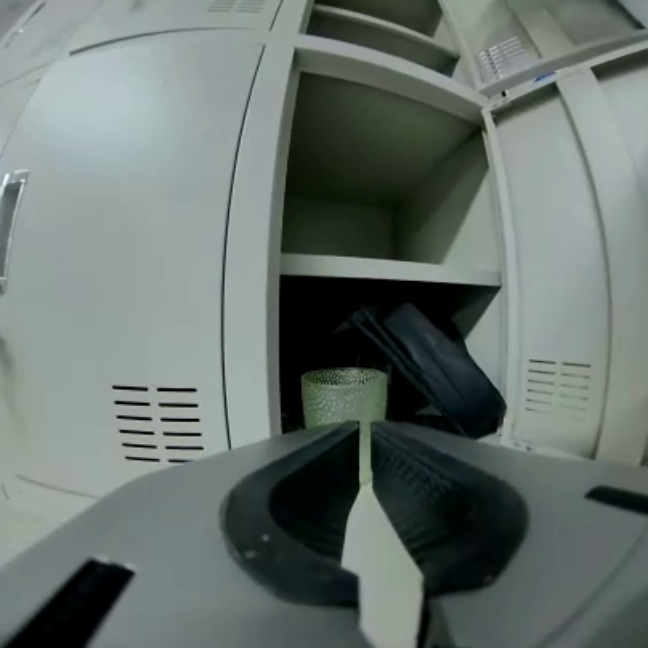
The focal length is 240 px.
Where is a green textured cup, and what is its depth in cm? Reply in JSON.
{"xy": [337, 396], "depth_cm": 17.8}
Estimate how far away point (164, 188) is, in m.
0.14
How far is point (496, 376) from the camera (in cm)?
29.2
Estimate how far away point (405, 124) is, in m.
0.30
